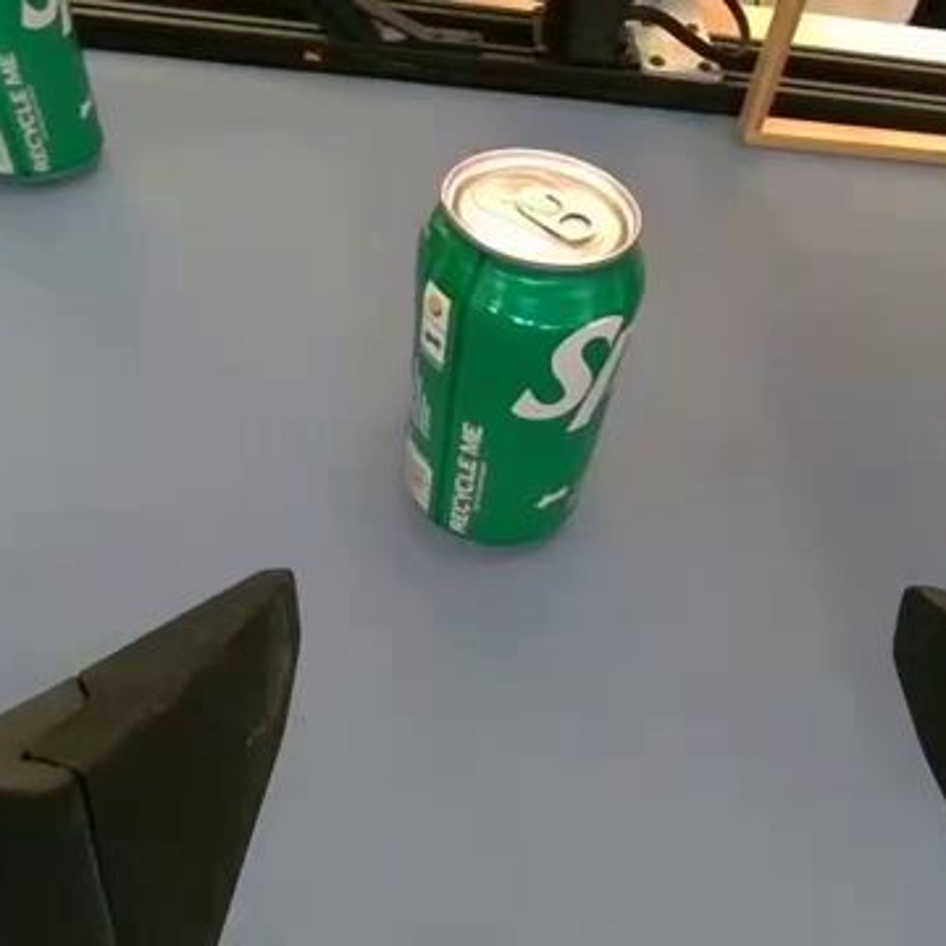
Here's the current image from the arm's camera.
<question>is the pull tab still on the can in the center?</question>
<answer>Yes, the tab is still on its lid.</answer>
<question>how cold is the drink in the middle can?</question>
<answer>Can't tell its temperature from a photo.</answer>
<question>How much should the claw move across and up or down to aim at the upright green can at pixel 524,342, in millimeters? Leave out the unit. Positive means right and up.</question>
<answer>-11, 9</answer>
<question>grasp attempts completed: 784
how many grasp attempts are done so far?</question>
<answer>784 grasp attempts</answer>
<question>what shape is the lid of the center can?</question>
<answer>round</answer>
